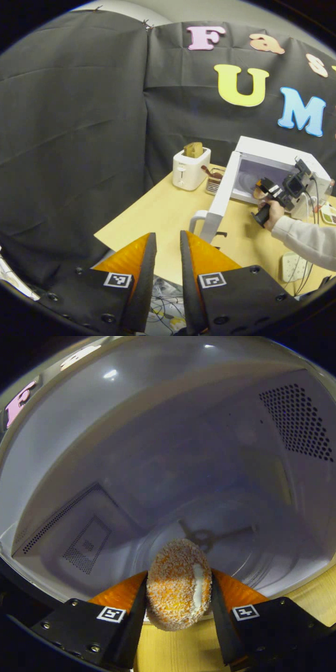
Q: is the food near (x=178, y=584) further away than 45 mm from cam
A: yes
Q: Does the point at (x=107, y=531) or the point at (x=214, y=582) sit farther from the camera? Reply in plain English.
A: Comparing how far the point at (x=107, y=531) and the point at (x=214, y=582) are from the camera, the farther is the point at (x=107, y=531).
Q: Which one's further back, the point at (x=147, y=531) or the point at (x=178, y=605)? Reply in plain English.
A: In terms of distance to the camera, between the point at (x=147, y=531) and the point at (x=178, y=605) the larger belongs to the point at (x=147, y=531).
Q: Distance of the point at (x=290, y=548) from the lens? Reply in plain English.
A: In camera coordinates, the point at (x=290, y=548) has a depth of 113 mm.
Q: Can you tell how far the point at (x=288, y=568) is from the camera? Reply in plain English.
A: The point at (x=288, y=568) lies at roughly 97 mm from the camera.
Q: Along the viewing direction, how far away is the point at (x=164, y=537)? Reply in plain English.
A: The point at (x=164, y=537) has a depth from the camera of 269 mm.
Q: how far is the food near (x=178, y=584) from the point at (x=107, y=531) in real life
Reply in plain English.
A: From the point at (x=107, y=531) to the food near (x=178, y=584) it is 234 mm.
